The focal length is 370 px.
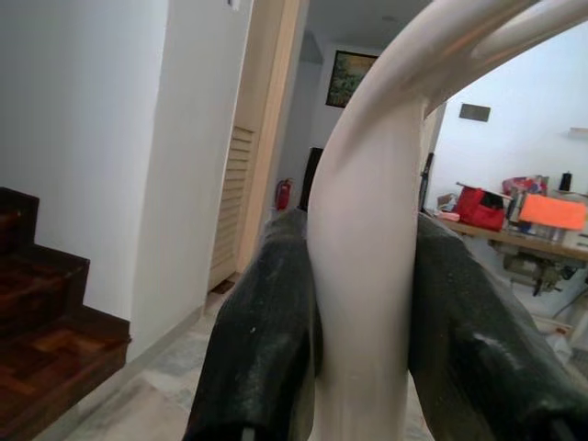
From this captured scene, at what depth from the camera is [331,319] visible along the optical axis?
6.9 cm

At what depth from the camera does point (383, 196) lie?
0.06 meters

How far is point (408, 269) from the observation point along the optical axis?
67 mm

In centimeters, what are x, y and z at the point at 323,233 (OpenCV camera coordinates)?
(0.5, 0.3, 6.6)

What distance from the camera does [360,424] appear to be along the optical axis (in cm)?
7.7

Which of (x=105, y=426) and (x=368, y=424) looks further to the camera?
(x=105, y=426)

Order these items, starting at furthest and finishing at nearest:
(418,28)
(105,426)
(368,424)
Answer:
(105,426)
(368,424)
(418,28)

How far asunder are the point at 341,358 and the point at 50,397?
1.10m

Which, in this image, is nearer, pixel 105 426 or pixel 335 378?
pixel 335 378

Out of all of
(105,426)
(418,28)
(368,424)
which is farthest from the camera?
(105,426)

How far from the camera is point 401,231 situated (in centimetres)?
6.5

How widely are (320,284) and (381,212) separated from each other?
0.02 meters

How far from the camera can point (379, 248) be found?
0.06m

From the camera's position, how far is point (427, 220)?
8.0 centimetres

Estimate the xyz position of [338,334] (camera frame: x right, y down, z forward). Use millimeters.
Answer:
(8, 23, 70)

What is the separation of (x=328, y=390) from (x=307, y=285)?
0.03 meters

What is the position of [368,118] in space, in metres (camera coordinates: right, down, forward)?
(0.012, -0.016, 0.060)

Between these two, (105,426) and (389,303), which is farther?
(105,426)

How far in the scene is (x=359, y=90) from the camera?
0.199 feet

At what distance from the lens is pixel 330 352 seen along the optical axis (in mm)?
72

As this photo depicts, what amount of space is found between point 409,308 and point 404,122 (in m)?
0.03
